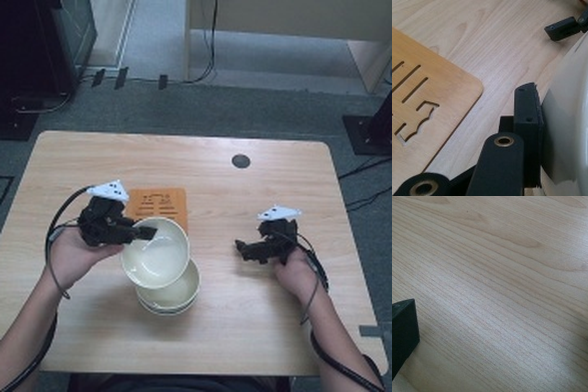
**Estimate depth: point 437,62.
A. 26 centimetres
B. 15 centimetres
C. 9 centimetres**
A. 26 centimetres

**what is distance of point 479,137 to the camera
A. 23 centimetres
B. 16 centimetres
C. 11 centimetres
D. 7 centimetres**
A. 23 centimetres

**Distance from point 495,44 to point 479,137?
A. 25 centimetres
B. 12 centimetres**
B. 12 centimetres

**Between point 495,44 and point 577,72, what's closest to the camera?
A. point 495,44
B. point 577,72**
B. point 577,72

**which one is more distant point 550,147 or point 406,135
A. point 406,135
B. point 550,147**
A. point 406,135

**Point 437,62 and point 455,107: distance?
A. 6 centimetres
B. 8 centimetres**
A. 6 centimetres

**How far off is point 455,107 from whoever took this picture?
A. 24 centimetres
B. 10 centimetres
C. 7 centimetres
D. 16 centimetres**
A. 24 centimetres

